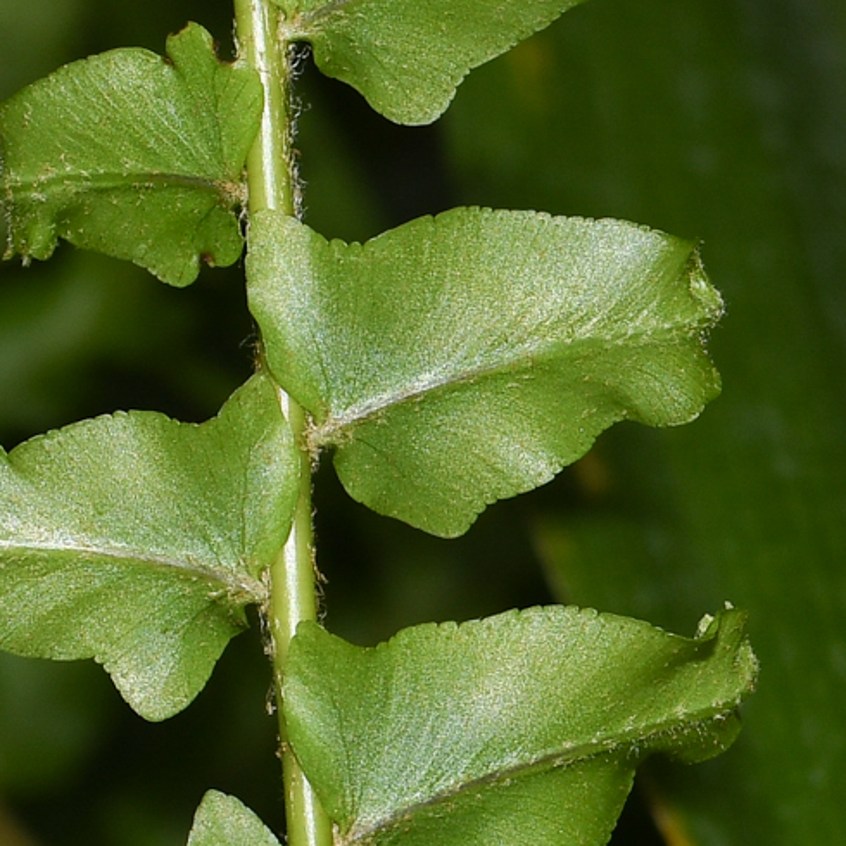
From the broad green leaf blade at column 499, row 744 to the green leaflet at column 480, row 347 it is 2.0 centimeters.
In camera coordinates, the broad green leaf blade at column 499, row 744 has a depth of 13.4 centimeters.
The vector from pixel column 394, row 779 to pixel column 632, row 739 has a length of 1.2 centimeters.
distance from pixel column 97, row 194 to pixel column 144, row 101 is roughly 0.5 centimeters
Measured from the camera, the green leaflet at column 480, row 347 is 13.5 centimeters away.
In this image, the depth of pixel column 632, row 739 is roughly 13.1 centimeters.
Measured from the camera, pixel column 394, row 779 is 13.4 centimeters away.
